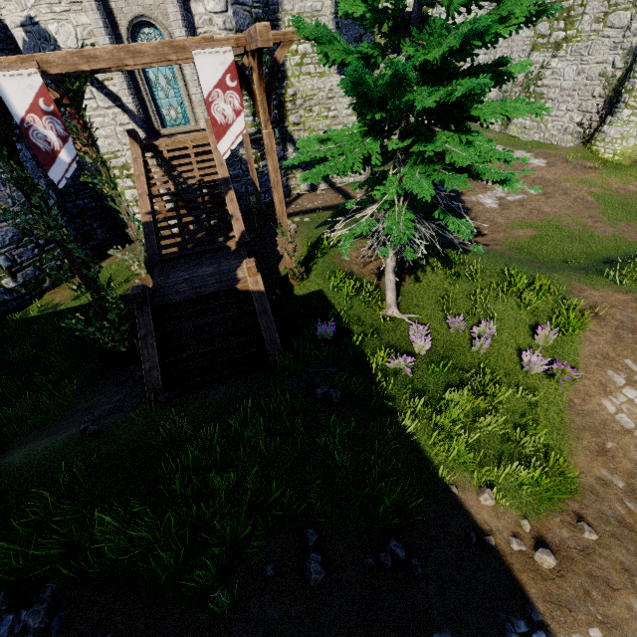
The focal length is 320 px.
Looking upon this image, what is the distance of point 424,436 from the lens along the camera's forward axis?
650 centimetres

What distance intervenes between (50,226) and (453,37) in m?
9.47

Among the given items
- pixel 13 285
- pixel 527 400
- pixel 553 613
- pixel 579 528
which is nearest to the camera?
pixel 553 613

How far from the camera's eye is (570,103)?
21438mm

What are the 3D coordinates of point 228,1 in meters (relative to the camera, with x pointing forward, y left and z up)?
(13.52, 3.82, 13.45)

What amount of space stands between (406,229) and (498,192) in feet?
48.3

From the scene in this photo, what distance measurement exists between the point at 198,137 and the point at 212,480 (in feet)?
43.6

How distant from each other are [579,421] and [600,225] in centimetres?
1225

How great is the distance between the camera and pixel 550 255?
13.0 meters

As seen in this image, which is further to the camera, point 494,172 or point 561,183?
point 561,183

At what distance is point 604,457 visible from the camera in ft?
21.9

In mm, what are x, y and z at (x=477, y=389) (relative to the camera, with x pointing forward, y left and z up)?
(7805, -3890, -1744)

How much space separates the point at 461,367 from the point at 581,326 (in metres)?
3.61

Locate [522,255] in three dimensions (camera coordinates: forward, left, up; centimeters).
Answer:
(1291, -825, 256)

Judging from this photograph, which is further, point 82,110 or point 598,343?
point 82,110

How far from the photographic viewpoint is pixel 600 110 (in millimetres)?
19781

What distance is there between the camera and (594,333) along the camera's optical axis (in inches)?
334

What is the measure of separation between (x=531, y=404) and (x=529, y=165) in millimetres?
18340

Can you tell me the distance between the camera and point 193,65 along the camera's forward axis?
45.2ft

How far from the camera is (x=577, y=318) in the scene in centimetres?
857

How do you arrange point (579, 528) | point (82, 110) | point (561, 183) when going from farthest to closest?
1. point (561, 183)
2. point (82, 110)
3. point (579, 528)

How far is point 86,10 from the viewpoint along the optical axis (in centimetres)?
1211

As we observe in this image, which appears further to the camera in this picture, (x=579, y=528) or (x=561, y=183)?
(x=561, y=183)
